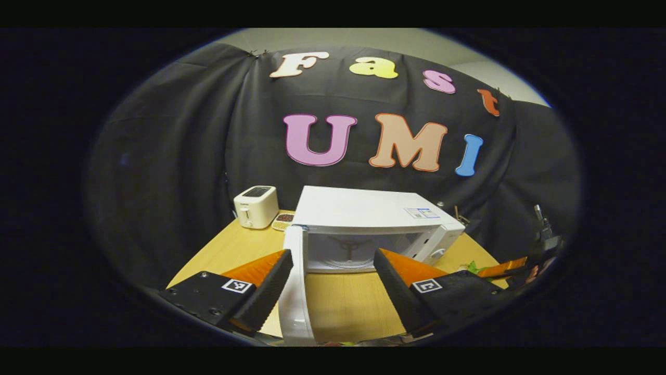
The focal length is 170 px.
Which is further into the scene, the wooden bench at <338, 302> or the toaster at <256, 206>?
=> the toaster
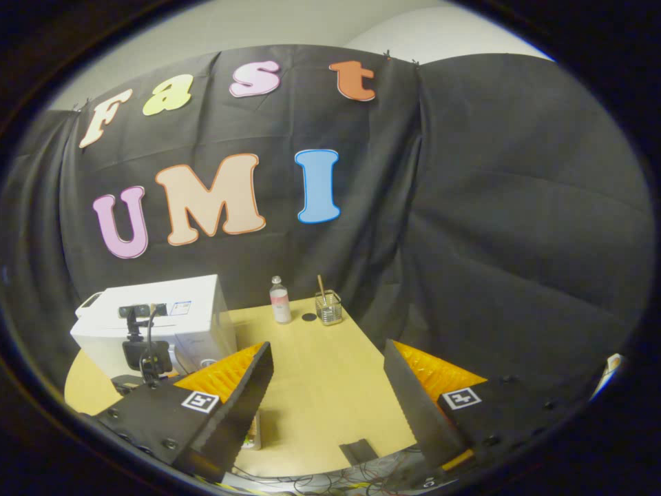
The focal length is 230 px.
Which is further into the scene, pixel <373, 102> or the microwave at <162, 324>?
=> pixel <373, 102>
